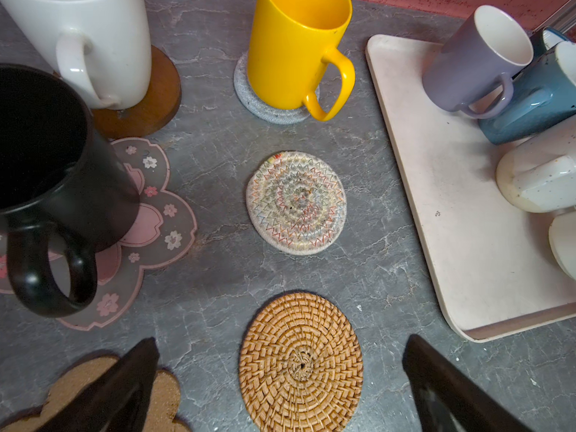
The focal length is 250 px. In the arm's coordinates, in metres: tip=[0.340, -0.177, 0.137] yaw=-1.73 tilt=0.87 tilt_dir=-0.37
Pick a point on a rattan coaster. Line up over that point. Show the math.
Rattan coaster: pixel (301, 358)
Going straight down, the gripper lands at: (242, 332)
Offset right in the image ~ 0.050 m
Offset up in the image ~ -0.019 m
Image right, in the arm's axes = (cos(yaw), sin(yaw)) = (cos(-1.73), sin(-1.73)) = (-0.159, -0.987)
Image up, in the arm's axes = (-sin(yaw), cos(yaw)) = (0.987, -0.159)
Move = offset right * image right + offset up * image up = 0.050 * (-0.159, -0.987) + (-0.019) * (0.987, -0.159) = (-0.027, -0.046) m
Target = tip + move = (0.340, -0.177) + (-0.027, -0.046) = (0.313, -0.223) m
Length of the move = sqrt((-0.027)**2 + (-0.046)**2) = 0.053 m
Lined up before moving (within 0.02 m)? 0.053 >= 0.02, so no
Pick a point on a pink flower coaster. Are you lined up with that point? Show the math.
Pink flower coaster: pixel (158, 239)
Going straight down, the gripper lands at: (242, 332)
Offset right in the image ~ -0.075 m
Offset up in the image ~ 0.070 m
Image right, in the arm's axes = (cos(yaw), sin(yaw)) = (cos(-1.73), sin(-1.73)) = (-0.159, -0.987)
Image up, in the arm's axes = (-sin(yaw), cos(yaw)) = (0.987, -0.159)
Move = offset right * image right + offset up * image up = -0.075 * (-0.159, -0.987) + 0.070 * (0.987, -0.159) = (0.081, 0.063) m
Target = tip + move = (0.340, -0.177) + (0.081, 0.063) = (0.421, -0.114) m
Length of the move = sqrt(0.081**2 + 0.063**2) = 0.103 m
Lined up (within 0.02 m)? 0.103 >= 0.02, so no
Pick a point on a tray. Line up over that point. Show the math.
Tray: pixel (504, 290)
Going straight down, the gripper lands at: (242, 332)
Offset right in the image ~ 0.298 m
Offset up in the image ~ 0.034 m
Image right, in the arm's axes = (cos(yaw), sin(yaw)) = (cos(-1.73), sin(-1.73)) = (-0.159, -0.987)
Image up, in the arm's axes = (-sin(yaw), cos(yaw)) = (0.987, -0.159)
Move = offset right * image right + offset up * image up = 0.298 * (-0.159, -0.987) + 0.034 * (0.987, -0.159) = (-0.014, -0.300) m
Target = tip + move = (0.340, -0.177) + (-0.014, -0.300) = (0.326, -0.477) m
Length of the move = sqrt((-0.014)**2 + (-0.300)**2) = 0.300 m
Lined up before moving (within 0.02 m)? 0.300 >= 0.02, so no
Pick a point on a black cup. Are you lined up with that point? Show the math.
Black cup: pixel (27, 175)
Going straight down, the gripper lands at: (242, 332)
Offset right in the image ~ -0.167 m
Offset up in the image ~ 0.105 m
Image right, in the arm's axes = (cos(yaw), sin(yaw)) = (cos(-1.73), sin(-1.73)) = (-0.159, -0.987)
Image up, in the arm's axes = (-sin(yaw), cos(yaw)) = (0.987, -0.159)
Move = offset right * image right + offset up * image up = -0.167 * (-0.159, -0.987) + 0.105 * (0.987, -0.159) = (0.130, 0.148) m
Target = tip + move = (0.340, -0.177) + (0.130, 0.148) = (0.470, -0.029) m
Length of the move = sqrt(0.130**2 + 0.148**2) = 0.197 m
Lined up (within 0.02 m)? 0.197 >= 0.02, so no
